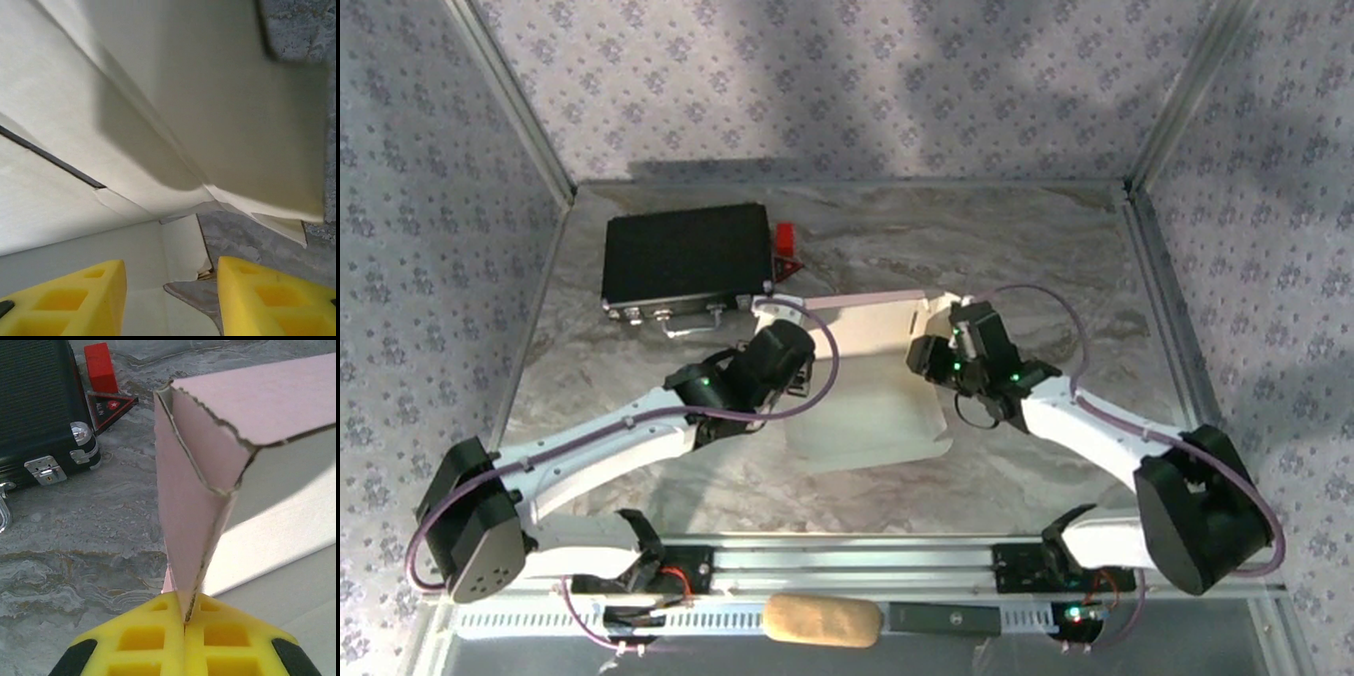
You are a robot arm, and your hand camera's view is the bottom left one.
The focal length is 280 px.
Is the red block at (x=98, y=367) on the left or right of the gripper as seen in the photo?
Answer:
left
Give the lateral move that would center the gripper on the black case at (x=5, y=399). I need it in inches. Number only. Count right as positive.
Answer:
-6.7
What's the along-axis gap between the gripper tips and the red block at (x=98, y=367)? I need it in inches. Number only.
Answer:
11.9
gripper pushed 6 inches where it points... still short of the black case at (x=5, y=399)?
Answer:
Yes
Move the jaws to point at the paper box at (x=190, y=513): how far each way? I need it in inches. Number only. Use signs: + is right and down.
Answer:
+0.1, -1.7
